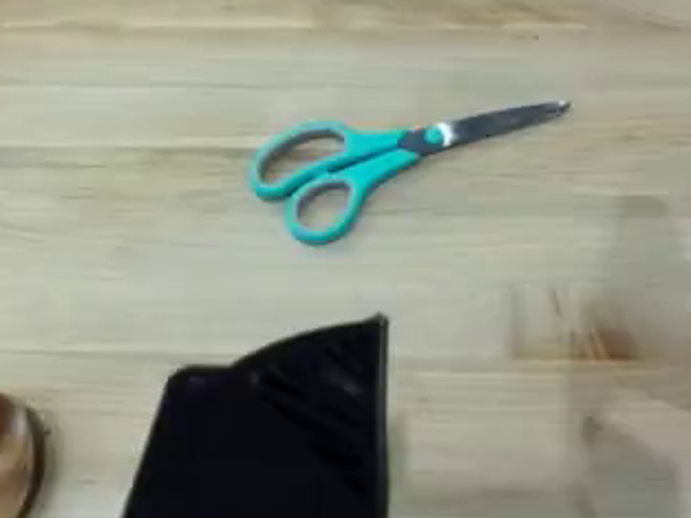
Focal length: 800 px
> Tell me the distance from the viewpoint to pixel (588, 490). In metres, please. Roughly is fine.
0.44 metres
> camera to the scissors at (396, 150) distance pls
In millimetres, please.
512 millimetres
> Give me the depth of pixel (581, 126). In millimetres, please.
518 millimetres
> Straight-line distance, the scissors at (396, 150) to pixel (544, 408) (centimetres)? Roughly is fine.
18 centimetres
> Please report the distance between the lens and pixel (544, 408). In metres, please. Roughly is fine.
0.46 metres
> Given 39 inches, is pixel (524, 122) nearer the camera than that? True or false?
True
